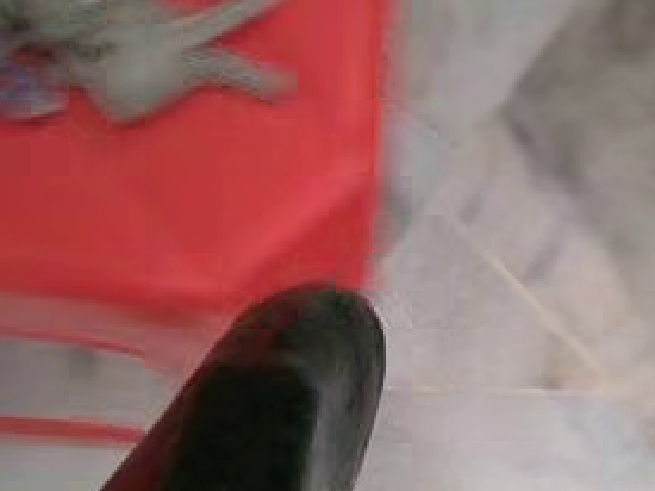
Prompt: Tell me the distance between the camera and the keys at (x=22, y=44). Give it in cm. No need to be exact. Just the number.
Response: 23

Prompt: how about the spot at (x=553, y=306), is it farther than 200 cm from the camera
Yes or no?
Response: No.

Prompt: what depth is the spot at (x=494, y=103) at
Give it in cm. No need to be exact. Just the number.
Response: 76

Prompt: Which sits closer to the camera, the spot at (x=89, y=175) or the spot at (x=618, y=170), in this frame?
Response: spot at (x=89, y=175)

